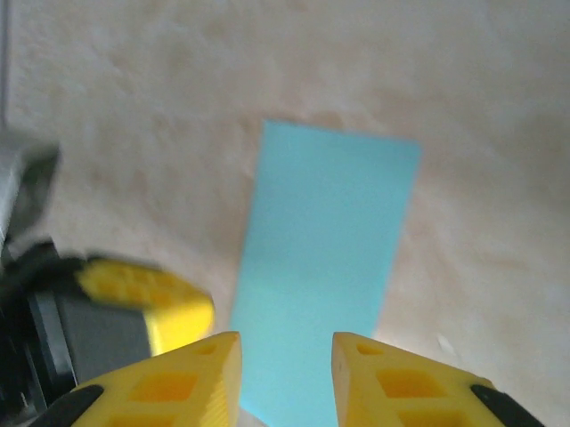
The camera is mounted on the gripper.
1. From where this photo was taken, how far away is pixel [284, 28]?
about 210 mm
2. What's nearer the camera in this picture, pixel [24, 292] or pixel [289, 120]?
pixel [24, 292]
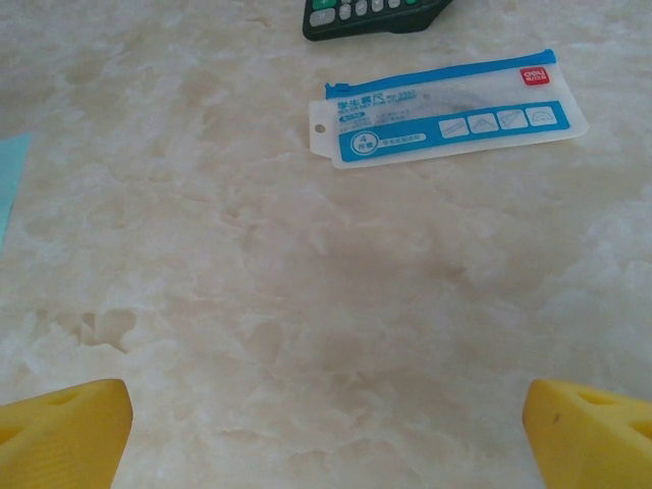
3. From where this photo was taken, how far away is pixel [621, 374]?
about 200 mm
4. What's nearer the camera in this picture, pixel [450, 96] or pixel [393, 231]?
pixel [393, 231]
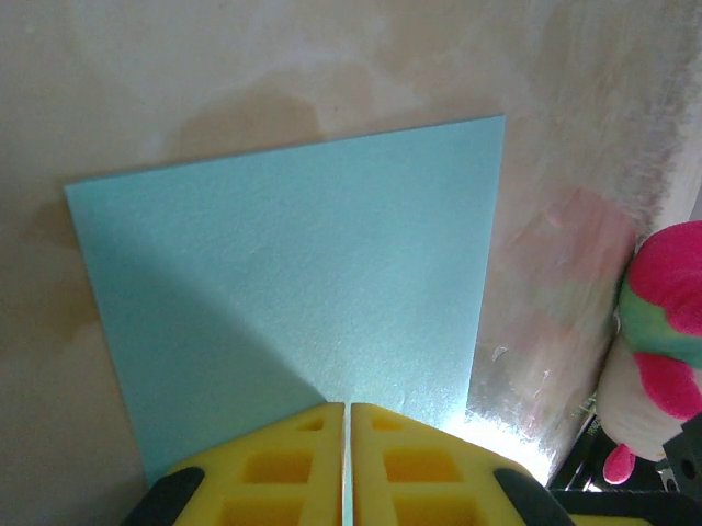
5. From where this photo was taken, how far away is pixel [181, 416]?
about 65 mm
6. What's nearer the camera in this picture, pixel [397, 289] or pixel [89, 507]?
pixel [89, 507]
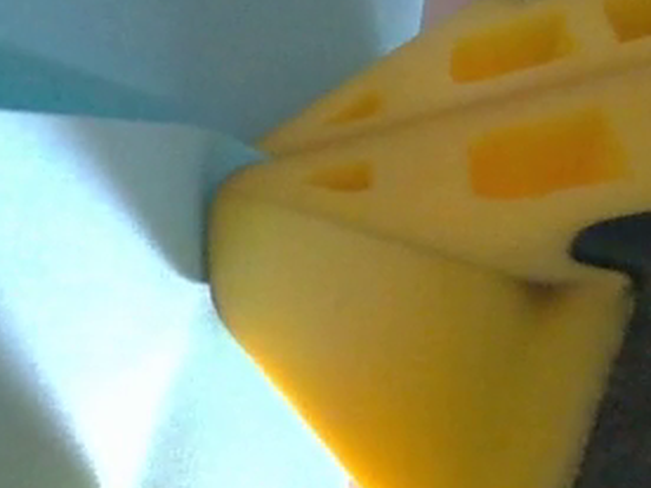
7. From where this photo was taken, how far away is pixel [380, 376]?
about 72 mm
